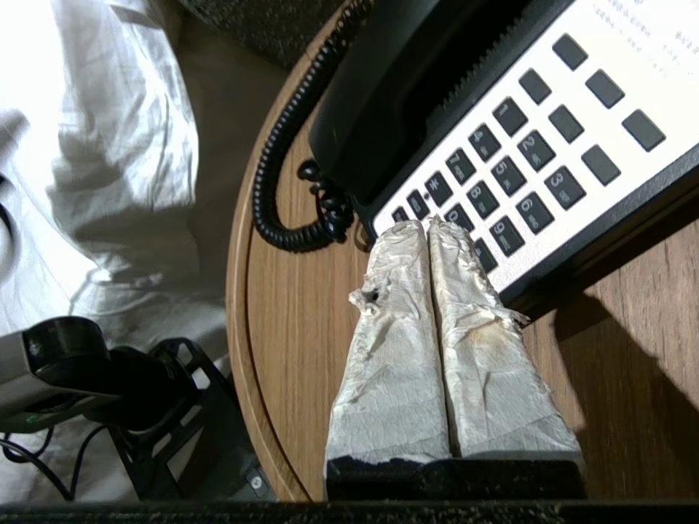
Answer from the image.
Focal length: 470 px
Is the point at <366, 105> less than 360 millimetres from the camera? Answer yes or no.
yes
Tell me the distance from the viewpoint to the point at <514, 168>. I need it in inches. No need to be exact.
Estimated at 8 inches.
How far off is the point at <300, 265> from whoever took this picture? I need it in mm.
Roughly 331 millimetres.
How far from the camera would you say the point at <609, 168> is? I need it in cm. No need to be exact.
Maybe 16 centimetres.
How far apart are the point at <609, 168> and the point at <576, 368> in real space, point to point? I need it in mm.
About 94 millimetres apart.
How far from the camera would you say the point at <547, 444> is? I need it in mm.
The point at <547, 444> sits about 69 millimetres away.
